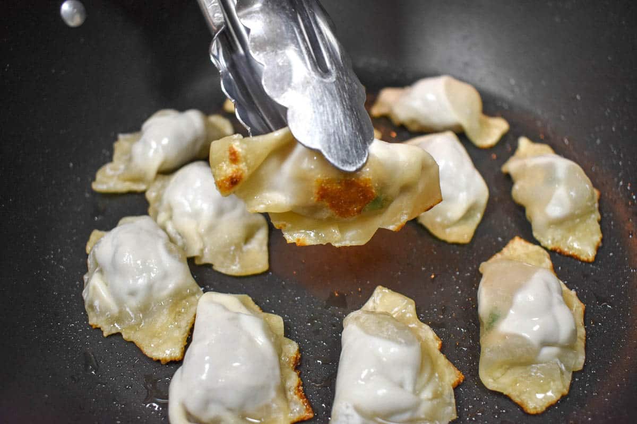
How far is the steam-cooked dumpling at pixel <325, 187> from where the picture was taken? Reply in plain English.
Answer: The steam-cooked dumpling at pixel <325, 187> appears at a camera distance of 31.4 cm.
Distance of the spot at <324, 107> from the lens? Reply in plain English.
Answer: From the lens, the spot at <324, 107> is about 30.9 cm away.
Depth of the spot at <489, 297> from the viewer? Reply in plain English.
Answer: Judging by eye, the spot at <489, 297> is 33.4 cm from the camera.
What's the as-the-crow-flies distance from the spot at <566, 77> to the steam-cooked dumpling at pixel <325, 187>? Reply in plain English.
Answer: The estimated distance from the steam-cooked dumpling at pixel <325, 187> to the spot at <566, 77> is 15.8 cm.
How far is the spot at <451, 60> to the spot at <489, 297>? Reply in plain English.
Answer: Straight-line distance, the spot at <451, 60> to the spot at <489, 297>: 14.5 cm.
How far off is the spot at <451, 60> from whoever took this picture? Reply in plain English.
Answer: In this image, the depth of the spot at <451, 60> is roughly 43.2 cm.
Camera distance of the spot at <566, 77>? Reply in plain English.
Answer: From where the picture was taken, the spot at <566, 77> is about 41.0 cm away.
